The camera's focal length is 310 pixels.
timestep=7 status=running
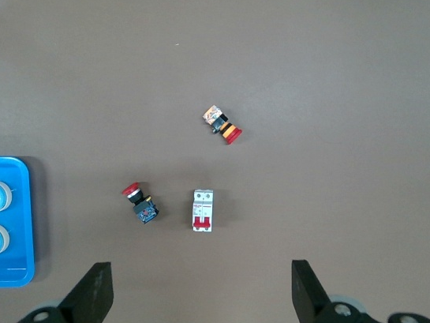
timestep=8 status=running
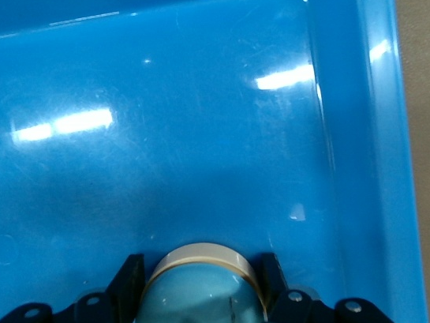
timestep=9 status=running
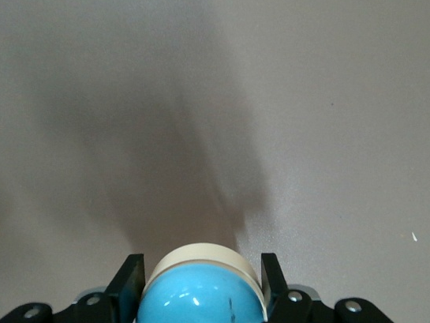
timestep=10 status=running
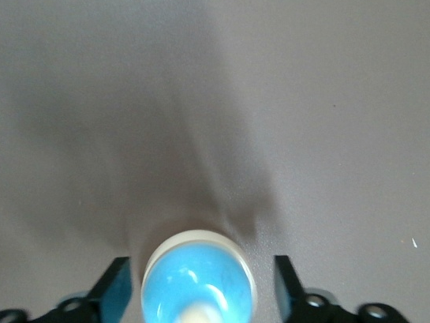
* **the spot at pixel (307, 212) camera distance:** 18.4 centimeters
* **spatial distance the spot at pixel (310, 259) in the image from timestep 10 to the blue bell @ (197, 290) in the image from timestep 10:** 8.0 centimeters
